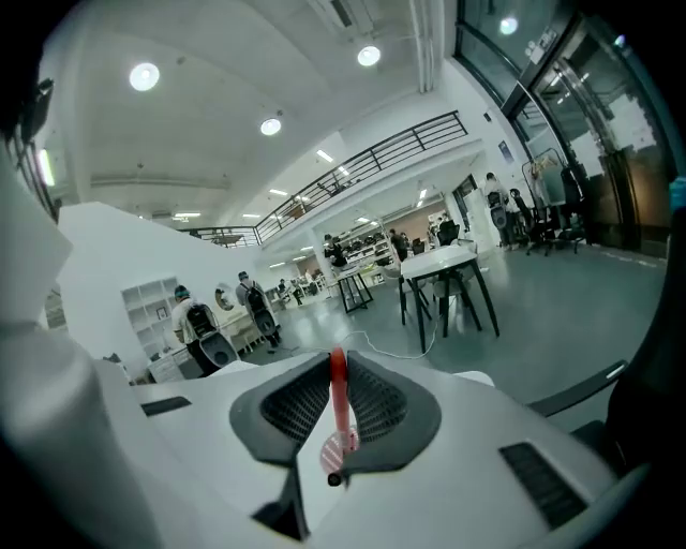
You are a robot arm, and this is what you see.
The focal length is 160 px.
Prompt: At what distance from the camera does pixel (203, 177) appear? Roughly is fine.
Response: The depth is 383 cm.

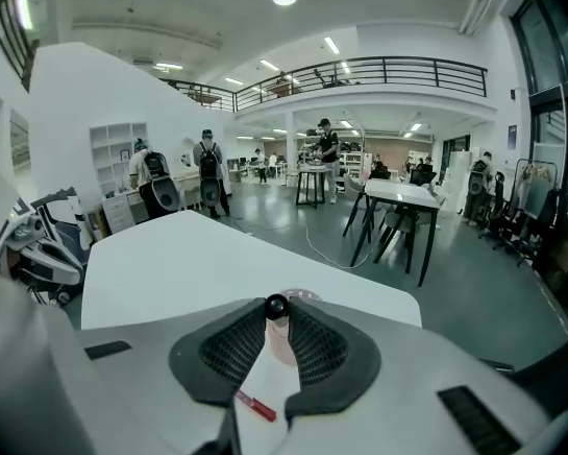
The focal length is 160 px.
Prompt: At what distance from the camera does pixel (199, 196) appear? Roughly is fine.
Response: The depth is 316 cm.

